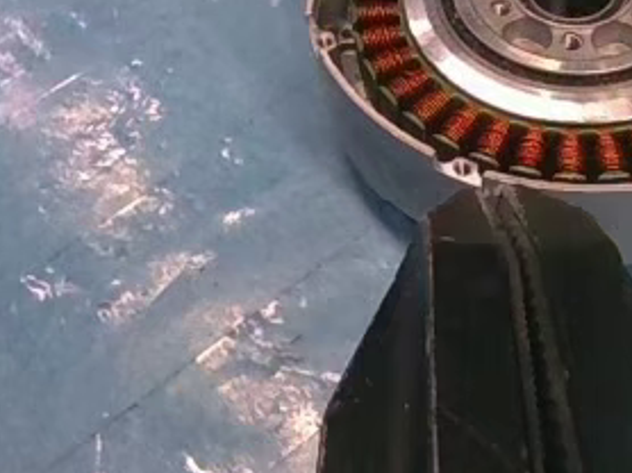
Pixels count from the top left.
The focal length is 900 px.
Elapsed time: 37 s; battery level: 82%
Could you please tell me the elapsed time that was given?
37 s
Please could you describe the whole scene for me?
A round metal motor part with a ring of copper windings sits at the top right, partly out of view. Dark gripper fingers reach in from the bottom right towards its rim. The surface underneath is scuffed and scratched, with shiny worn patches.
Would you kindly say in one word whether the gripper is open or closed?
Closed
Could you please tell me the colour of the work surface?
Blue, with pale worn patches
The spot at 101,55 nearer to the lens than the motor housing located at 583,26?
No
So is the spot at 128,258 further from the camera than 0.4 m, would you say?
No
